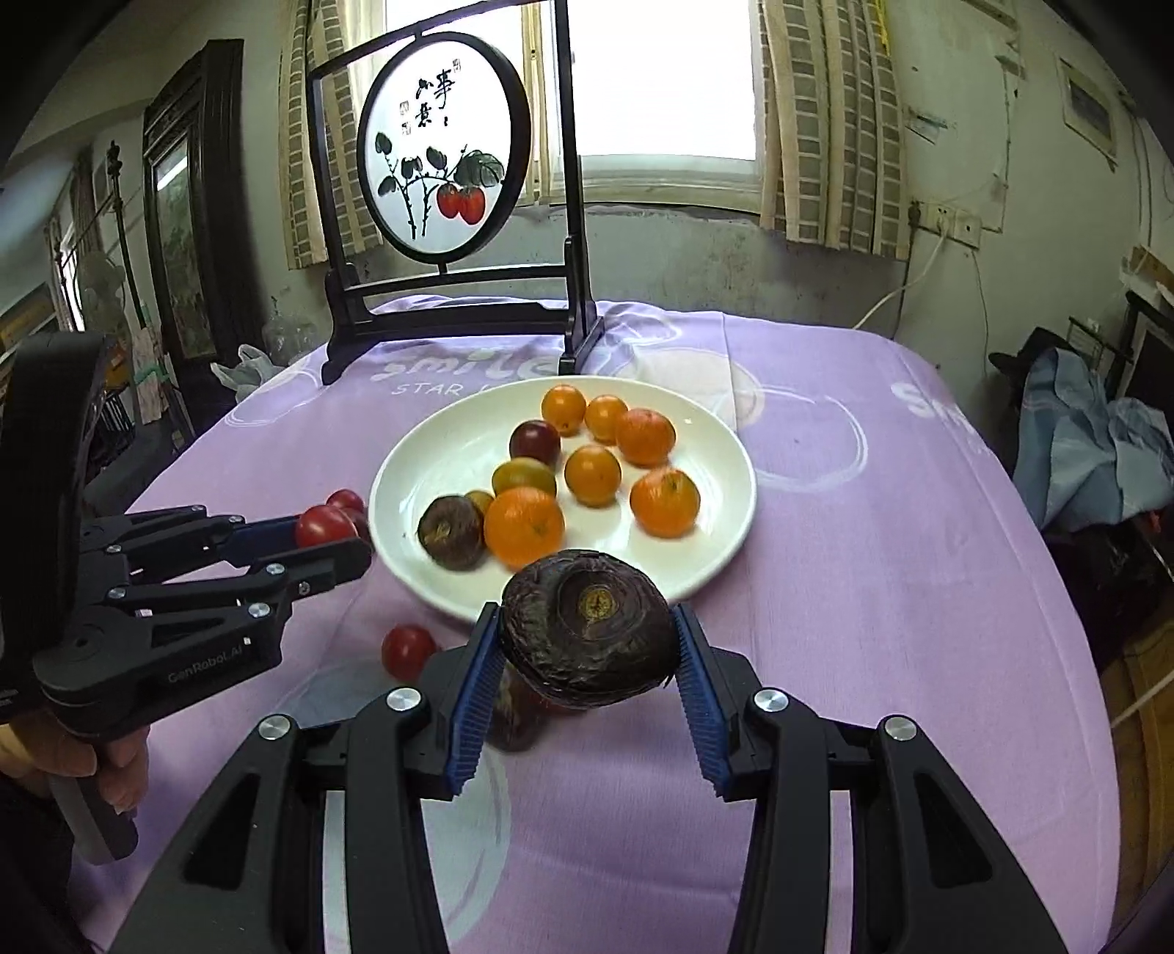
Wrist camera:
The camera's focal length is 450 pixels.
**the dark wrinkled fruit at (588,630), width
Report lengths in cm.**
4.2 cm

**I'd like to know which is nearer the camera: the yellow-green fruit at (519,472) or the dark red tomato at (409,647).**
The dark red tomato

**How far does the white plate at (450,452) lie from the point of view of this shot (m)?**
0.351 m

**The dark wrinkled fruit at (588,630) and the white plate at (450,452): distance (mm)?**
276 mm

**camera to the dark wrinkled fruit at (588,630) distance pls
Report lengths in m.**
0.108 m

